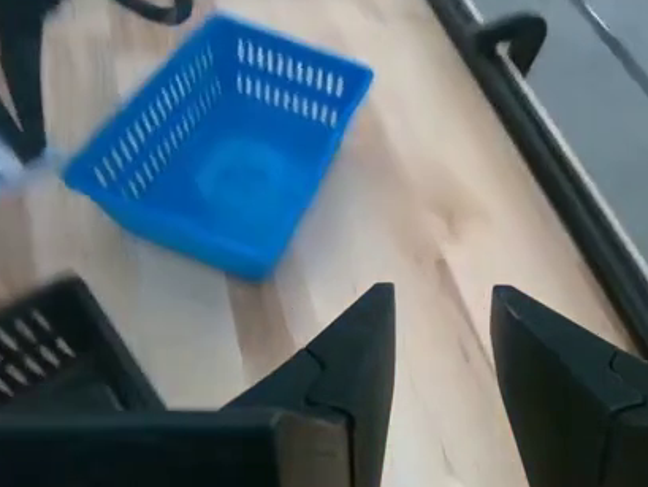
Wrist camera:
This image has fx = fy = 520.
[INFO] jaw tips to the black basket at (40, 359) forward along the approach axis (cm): 10.0
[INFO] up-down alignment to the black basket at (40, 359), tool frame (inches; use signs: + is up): -3.5
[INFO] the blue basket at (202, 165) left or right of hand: left
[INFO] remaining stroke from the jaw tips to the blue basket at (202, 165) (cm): 22.3
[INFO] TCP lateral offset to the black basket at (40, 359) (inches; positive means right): -6.9
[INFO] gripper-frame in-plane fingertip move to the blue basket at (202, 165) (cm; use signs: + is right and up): [-13.5, -3.0]
